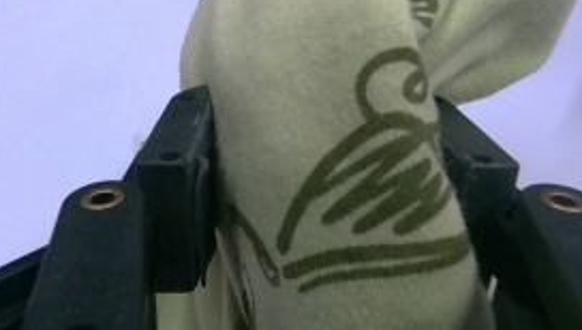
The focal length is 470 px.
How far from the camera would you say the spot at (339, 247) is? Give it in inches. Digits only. 2.9
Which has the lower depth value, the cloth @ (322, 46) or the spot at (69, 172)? cloth @ (322, 46)
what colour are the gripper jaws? The gripper jaws are black.
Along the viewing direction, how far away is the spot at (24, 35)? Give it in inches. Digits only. 11.8
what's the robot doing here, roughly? Gripping a piece of fabric
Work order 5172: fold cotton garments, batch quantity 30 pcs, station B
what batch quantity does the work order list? The work order lists a batch quantity of 30 pcs.
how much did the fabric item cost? Can't tell the fabric's price from a photo.
